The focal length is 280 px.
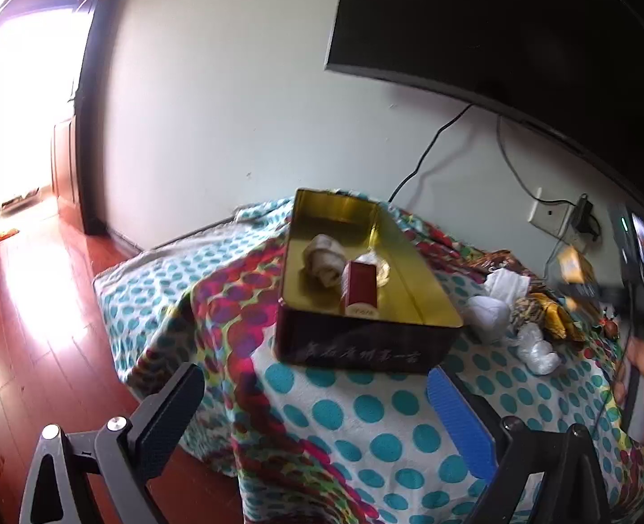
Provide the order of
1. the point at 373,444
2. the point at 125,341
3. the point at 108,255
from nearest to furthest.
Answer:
the point at 373,444
the point at 125,341
the point at 108,255

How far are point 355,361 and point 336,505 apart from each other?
8.80 inches

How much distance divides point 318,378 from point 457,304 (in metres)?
0.232

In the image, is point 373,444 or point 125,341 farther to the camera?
point 125,341

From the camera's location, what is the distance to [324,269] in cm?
28.7

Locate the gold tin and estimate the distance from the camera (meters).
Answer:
[427,287], 0.277 meters

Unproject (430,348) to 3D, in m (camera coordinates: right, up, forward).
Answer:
(0.086, -0.067, 0.200)

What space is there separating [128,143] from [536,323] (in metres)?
1.553

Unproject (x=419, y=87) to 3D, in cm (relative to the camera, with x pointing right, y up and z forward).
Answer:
(19.2, 34.5, 44.0)

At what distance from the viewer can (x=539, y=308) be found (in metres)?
0.267

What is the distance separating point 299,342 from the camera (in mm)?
191

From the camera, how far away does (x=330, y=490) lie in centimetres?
22.9

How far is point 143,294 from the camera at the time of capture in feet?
1.422

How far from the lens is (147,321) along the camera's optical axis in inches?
14.90

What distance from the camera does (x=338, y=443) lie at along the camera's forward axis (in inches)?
6.81

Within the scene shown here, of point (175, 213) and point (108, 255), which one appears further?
point (108, 255)

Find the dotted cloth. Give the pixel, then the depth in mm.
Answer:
[365, 413], 174 mm

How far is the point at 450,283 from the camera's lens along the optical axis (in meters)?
0.382

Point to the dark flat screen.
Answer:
[522,40]

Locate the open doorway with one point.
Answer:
[19,121]

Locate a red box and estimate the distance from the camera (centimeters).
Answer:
(359, 283), 23.8 centimeters

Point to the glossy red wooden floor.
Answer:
[32, 296]

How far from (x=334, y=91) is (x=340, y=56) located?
0.131m
